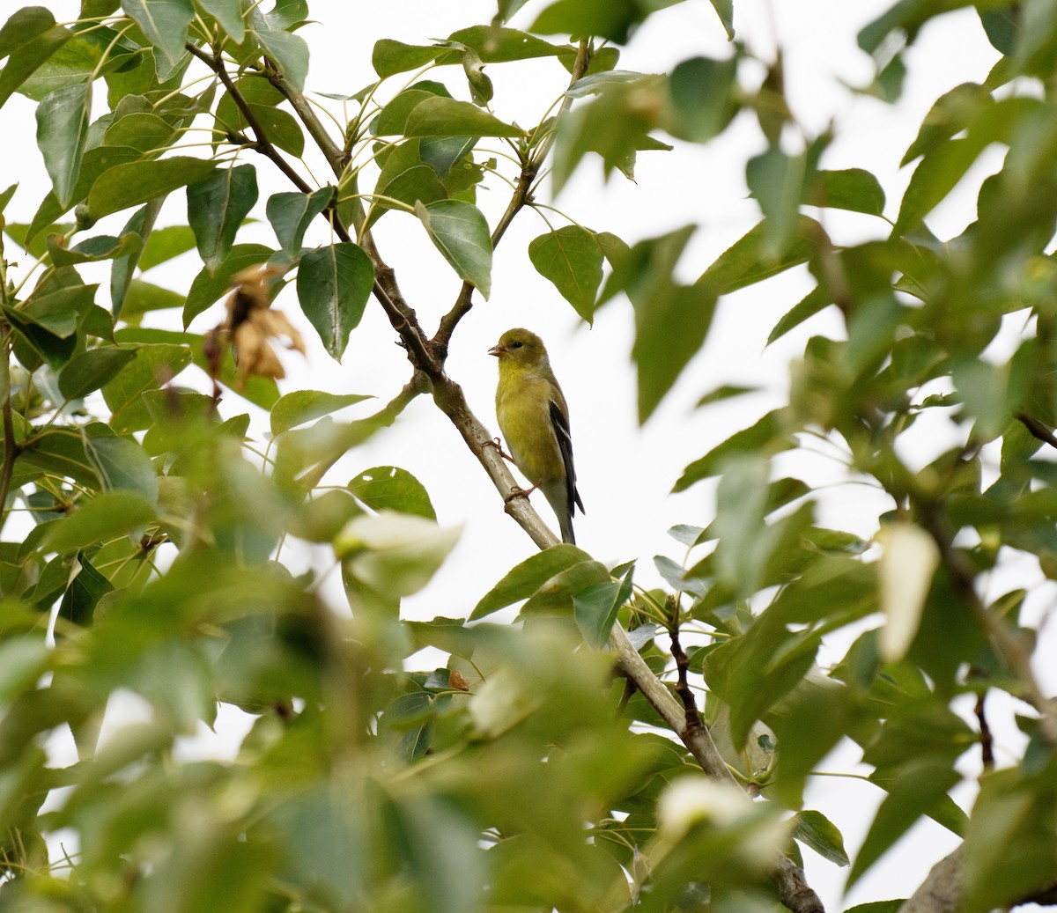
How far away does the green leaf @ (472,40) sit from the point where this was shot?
Looks like 96.9 centimetres.
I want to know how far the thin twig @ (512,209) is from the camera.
The thin twig @ (512,209) sits about 100.7 centimetres away.
